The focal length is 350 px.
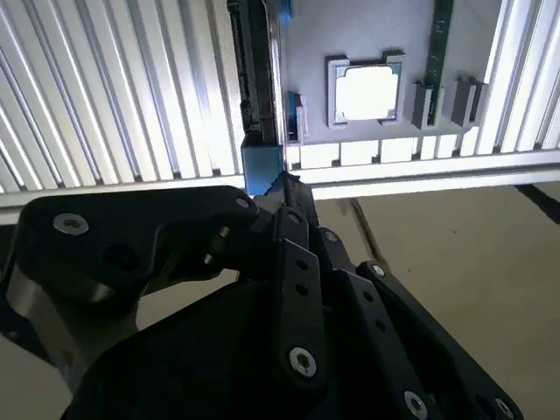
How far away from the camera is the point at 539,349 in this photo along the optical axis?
167.4 cm

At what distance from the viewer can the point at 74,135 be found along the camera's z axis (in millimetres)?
331

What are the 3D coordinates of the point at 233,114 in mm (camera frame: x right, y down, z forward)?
(-42, -87, 321)

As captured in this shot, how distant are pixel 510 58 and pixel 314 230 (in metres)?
0.281

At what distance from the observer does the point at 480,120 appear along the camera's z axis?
319 mm

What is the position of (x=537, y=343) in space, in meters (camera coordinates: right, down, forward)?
(1.246, 0.649, 1.646)

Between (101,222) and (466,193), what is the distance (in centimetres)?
136.2

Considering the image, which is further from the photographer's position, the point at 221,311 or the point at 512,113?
the point at 512,113

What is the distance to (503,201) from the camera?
48.80 inches

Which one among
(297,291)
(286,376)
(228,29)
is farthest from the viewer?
(228,29)

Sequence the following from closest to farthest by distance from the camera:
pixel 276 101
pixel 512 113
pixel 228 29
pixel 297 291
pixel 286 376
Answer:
pixel 286 376 → pixel 297 291 → pixel 276 101 → pixel 228 29 → pixel 512 113

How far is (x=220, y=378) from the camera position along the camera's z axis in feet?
0.211

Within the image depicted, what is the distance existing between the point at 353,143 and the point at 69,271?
0.990ft

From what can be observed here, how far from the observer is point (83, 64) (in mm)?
298

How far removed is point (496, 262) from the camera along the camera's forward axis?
4.555 ft

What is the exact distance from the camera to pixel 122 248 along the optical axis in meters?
0.074

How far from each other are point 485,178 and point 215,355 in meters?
0.358

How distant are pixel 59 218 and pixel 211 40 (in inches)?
10.12

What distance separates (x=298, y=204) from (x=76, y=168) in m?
0.306

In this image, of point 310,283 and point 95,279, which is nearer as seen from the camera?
point 95,279

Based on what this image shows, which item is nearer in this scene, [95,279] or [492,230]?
[95,279]

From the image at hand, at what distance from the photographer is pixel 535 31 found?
279 mm

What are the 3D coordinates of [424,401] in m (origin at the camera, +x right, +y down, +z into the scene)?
(0.029, 0.038, 0.068)
